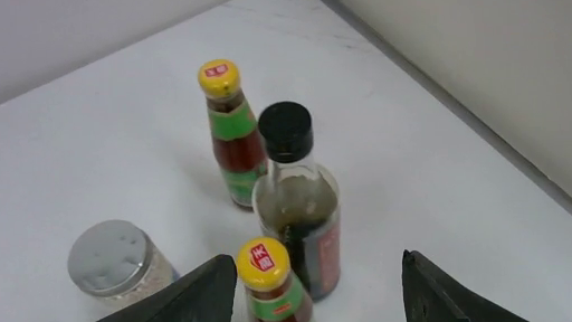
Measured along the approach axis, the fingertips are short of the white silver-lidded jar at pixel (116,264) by 8.7 centimetres.
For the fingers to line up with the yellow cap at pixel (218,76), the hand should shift 8.4 centimetres left.
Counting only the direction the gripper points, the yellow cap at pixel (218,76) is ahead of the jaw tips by 21.9 centimetres.
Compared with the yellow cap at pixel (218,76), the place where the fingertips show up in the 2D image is lower.
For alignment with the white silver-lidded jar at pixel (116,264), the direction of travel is left.
